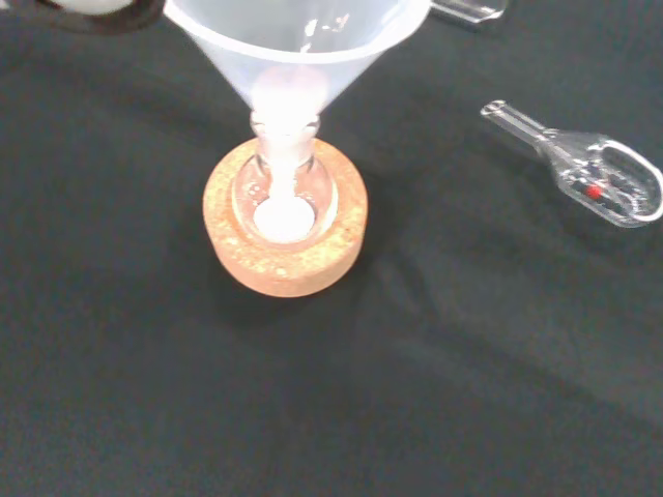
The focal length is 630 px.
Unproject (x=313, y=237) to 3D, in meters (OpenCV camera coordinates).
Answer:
(-0.010, -0.006, 0.294)

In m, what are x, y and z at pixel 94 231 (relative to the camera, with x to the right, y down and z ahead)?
(-0.121, -0.009, 0.322)

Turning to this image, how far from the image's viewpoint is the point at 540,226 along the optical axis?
13.27 inches

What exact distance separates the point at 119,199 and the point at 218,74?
9.4 centimetres

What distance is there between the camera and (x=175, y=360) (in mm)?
298

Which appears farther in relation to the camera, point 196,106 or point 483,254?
point 196,106

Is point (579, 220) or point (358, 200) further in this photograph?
point (579, 220)

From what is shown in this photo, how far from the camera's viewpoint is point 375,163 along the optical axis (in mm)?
347

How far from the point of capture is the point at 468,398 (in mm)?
299

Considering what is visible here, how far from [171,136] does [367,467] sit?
0.656ft

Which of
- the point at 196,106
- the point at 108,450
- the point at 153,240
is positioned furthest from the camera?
the point at 196,106

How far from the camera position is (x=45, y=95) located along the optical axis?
13.85 inches

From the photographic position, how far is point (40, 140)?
34.0 centimetres

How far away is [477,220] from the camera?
336 millimetres

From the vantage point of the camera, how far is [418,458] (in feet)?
0.942

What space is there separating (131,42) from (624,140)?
28.7 cm

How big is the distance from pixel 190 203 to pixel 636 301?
0.234m
